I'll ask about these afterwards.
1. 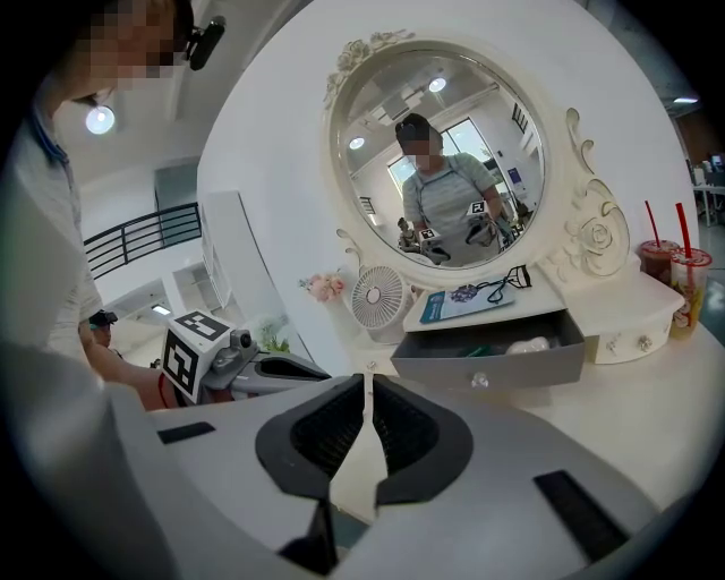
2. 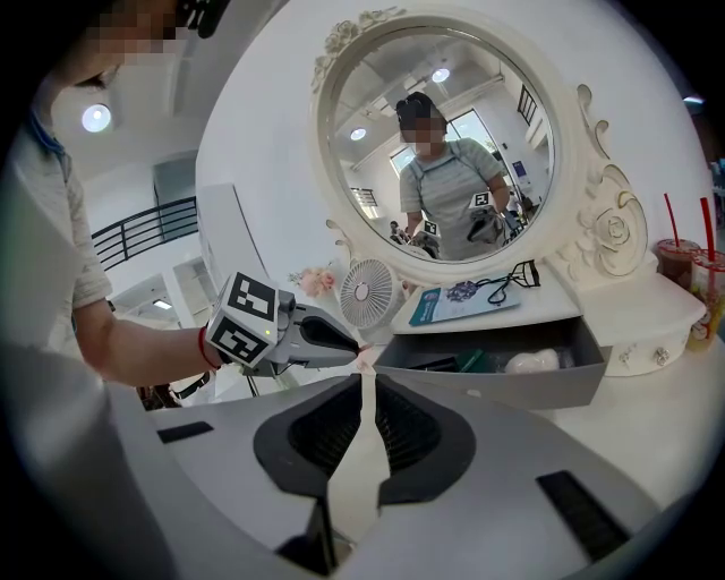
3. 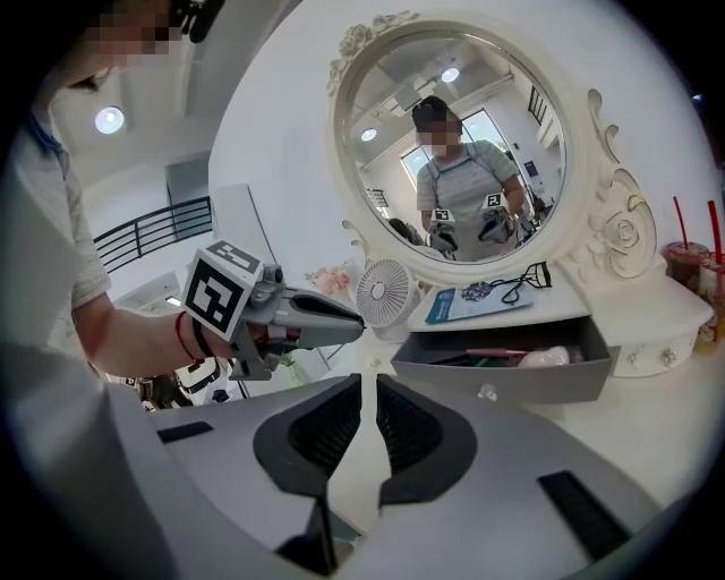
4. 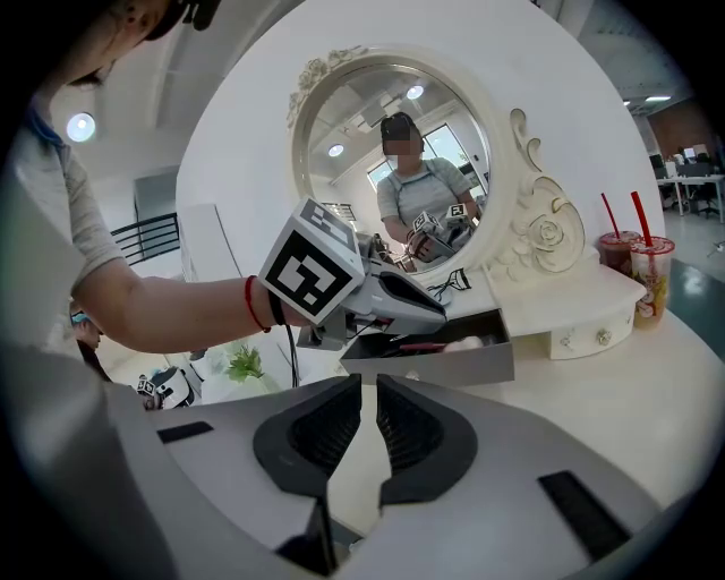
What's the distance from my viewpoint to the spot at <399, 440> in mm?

76mm

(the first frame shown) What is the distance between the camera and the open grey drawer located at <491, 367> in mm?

157mm

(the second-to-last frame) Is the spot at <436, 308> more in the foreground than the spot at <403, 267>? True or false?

true

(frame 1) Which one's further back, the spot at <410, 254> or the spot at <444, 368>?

the spot at <410, 254>

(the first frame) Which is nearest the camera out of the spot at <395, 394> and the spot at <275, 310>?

the spot at <395, 394>

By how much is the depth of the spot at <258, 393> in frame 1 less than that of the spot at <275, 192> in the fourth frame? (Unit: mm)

428mm

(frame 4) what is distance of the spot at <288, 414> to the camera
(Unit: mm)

58mm

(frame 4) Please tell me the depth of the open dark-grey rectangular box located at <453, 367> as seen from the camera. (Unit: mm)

170mm

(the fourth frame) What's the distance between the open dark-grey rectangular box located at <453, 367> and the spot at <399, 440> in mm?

124mm

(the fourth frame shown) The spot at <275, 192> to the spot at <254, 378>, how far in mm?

651mm

